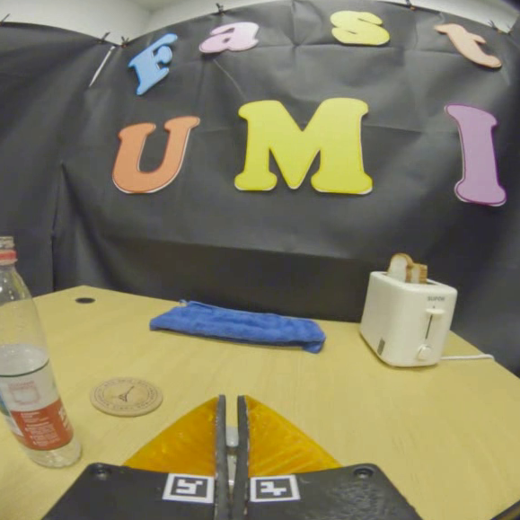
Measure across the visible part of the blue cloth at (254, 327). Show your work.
Actual size: about 34.9 cm
Edges: (161, 314), (325, 338)
Size in pixels = sqrt((325 - 161)^2 + (338 - 314)^2) = 166 px
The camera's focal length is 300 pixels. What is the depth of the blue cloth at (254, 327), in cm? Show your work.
Distance = focal length * actual size / size in pixels = 300 * 34.9 / 166 = 63.1 cm
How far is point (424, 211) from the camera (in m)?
0.576
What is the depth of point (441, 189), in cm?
54.0
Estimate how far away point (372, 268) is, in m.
0.665
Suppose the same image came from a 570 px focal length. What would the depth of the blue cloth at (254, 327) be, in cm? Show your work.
Distance = focal length * actual size / size in pixels = 570 * 34.9 / 166 = 119.8 cm
